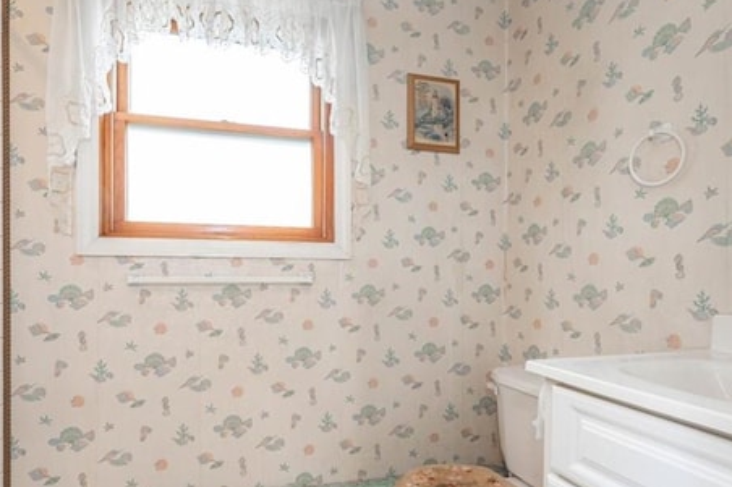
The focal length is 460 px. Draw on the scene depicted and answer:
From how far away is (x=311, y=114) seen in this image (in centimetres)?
185

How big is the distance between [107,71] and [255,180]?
0.59 meters

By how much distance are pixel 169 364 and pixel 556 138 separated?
162cm

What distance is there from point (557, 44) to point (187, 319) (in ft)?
5.50

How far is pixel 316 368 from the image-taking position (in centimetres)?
172

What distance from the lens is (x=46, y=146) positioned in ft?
4.90

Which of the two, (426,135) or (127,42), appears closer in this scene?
(127,42)

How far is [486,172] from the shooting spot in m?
1.99

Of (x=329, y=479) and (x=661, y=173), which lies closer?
(x=661, y=173)

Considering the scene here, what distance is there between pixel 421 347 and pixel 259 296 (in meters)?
0.68

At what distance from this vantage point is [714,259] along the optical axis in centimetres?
121

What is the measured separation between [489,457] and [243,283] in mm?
1256

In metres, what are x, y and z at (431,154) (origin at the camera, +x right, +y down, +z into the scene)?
(0.26, -0.36, 1.91)

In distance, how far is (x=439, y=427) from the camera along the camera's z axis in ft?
6.07

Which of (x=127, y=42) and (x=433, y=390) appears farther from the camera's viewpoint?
(x=433, y=390)

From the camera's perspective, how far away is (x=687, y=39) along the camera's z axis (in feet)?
4.33

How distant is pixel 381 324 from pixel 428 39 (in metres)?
1.17

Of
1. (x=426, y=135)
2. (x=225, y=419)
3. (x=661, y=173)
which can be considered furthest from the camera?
(x=426, y=135)

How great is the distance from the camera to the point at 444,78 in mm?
1946

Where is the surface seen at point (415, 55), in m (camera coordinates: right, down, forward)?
(0.19, -0.75, 1.91)

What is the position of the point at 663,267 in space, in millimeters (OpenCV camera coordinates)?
(837, 73, 1338)

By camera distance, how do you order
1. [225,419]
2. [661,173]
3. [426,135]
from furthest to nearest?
[426,135], [225,419], [661,173]

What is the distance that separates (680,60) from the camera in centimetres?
133
